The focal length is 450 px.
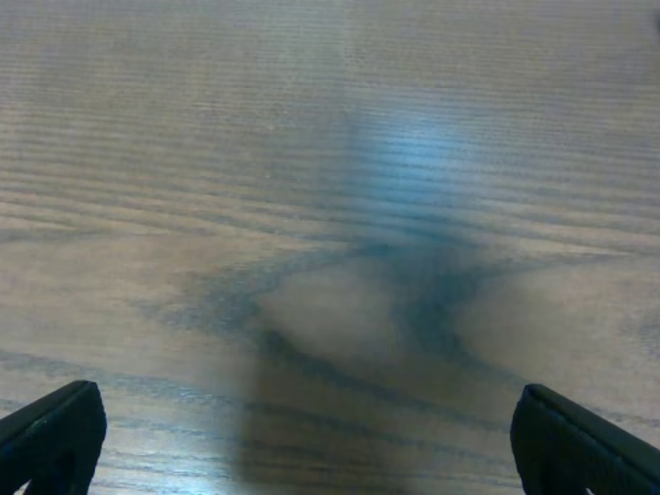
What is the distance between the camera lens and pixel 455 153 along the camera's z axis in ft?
0.783

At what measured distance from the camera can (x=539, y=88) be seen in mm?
256

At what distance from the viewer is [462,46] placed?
0.267 metres

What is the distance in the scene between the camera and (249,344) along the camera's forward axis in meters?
0.199

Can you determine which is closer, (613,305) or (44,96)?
(613,305)

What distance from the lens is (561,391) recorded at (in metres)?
0.195

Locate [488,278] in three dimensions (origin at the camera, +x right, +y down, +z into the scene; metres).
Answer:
(0.074, 0.014, 0.213)

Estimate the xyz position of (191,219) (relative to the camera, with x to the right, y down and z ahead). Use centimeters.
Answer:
(-7.0, -1.4, 22.1)

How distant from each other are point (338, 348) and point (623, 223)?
152 mm

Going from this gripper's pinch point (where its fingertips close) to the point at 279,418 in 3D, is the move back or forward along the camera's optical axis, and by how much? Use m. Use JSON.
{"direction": "forward", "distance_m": 0.093}

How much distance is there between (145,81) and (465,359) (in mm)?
228

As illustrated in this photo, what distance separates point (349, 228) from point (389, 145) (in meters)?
0.054

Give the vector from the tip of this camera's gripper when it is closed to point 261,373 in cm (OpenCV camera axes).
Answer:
(-2.3, 2.1, 9.9)

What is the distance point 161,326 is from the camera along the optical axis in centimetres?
20.0

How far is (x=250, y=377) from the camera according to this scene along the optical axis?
194 millimetres

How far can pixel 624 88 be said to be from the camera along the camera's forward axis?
257mm

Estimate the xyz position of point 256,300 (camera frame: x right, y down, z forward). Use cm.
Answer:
(-3.5, 2.5, 20.6)

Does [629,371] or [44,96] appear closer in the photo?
[629,371]

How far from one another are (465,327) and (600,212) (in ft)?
0.305

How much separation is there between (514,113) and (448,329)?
0.128 m

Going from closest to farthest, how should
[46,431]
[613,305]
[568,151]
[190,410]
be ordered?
1. [46,431]
2. [190,410]
3. [613,305]
4. [568,151]

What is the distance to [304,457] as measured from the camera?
182mm

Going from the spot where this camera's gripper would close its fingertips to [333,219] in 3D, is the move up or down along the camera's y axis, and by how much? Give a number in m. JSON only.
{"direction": "up", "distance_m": 0.048}

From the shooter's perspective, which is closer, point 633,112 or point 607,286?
point 607,286

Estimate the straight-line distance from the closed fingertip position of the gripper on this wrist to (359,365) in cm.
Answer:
10.5

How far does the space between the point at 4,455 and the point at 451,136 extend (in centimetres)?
23.1

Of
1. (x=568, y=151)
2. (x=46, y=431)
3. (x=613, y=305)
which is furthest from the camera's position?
(x=568, y=151)
